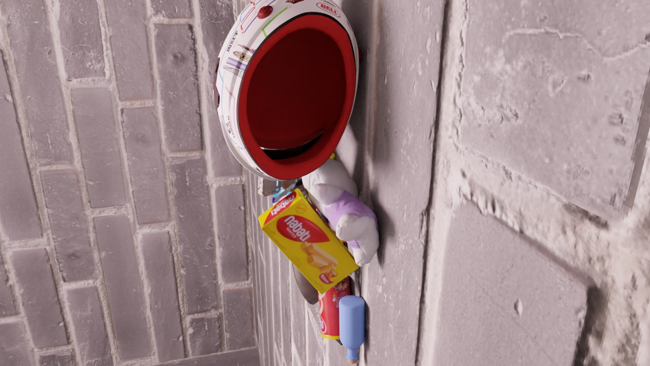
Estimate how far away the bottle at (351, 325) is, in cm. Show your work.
Opposite edges: (351, 295), (351, 363)
Physical span ≈ 13.1 cm
Apparent span = 363 - 295 = 68 px
Focal length ≈ 470 px
Distance from the camera = focal length * physical span / apparent span = 470 * 13.1 / 68 = 90.5 cm
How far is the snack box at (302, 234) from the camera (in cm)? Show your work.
Opposite edges: (275, 202), (339, 282)
Physical span ≈ 18.8 cm
Apparent span = sqrt((339 - 275)^2 + (282 - 202)^2) = 102 px
Distance from the camera = focal length * physical span / apparent span = 470 * 18.8 / 102 = 86.6 cm
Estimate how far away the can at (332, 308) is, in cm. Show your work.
Opposite edges: (346, 277), (331, 339)
Physical span ≈ 13.2 cm
Apparent span = sqrt((346 - 331)^2 + (339 - 277)^2) = 64 px
Distance from the camera = focal length * physical span / apparent span = 470 * 13.2 / 64 = 96.9 cm
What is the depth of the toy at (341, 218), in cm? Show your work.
Opposite edges: (315, 169), (375, 253)
Physical span ≈ 17.8 cm
Apparent span = sqrt((375 - 315)^2 + (253 - 169)^2) = 103 px
Distance from the camera = focal length * physical span / apparent span = 470 * 17.8 / 103 = 81.2 cm
